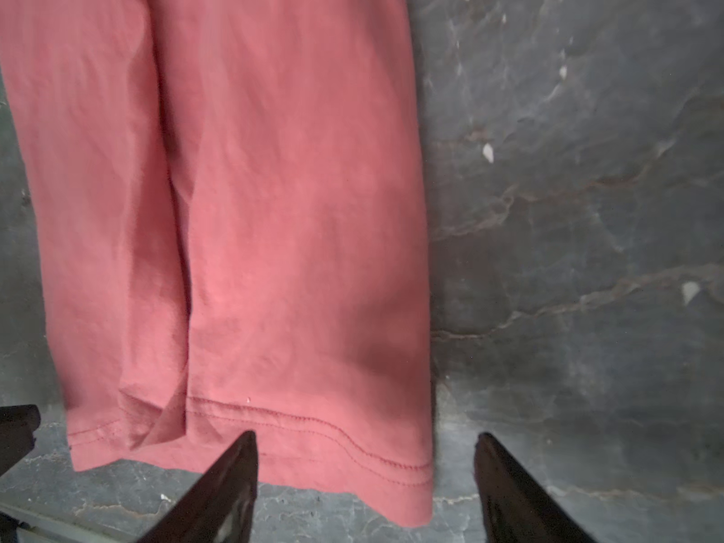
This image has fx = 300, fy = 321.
Q1. Find the depth of pixel [466, 305]. Reply in plain English.
A1. That's 12.4 cm.

Q2. Find the depth of pixel [25, 277]. Reply in plain English.
A2. That's 22.3 cm.

Q3. Find the depth of pixel [444, 327]. Reply in plain English.
A3. That's 12.8 cm.

Q4. Find the depth of pixel [139, 22]. Reply in plain English.
A4. That's 15.0 cm.

Q5. Find the depth of pixel [261, 314]. Reply in plain English.
A5. That's 14.2 cm.

